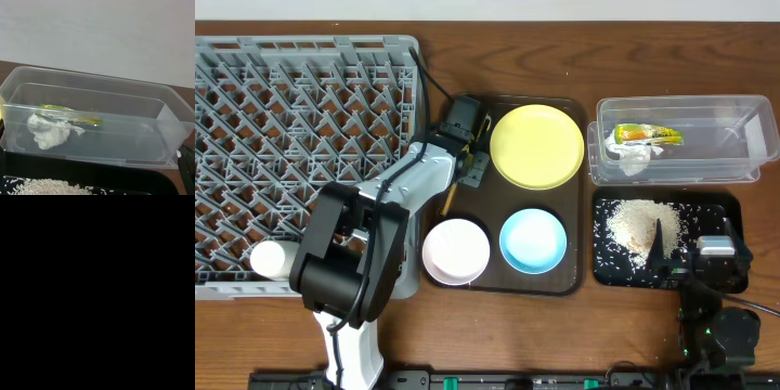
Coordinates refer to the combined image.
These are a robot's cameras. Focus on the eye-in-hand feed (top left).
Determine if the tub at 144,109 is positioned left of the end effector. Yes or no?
No
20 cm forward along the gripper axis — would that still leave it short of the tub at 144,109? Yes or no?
Yes
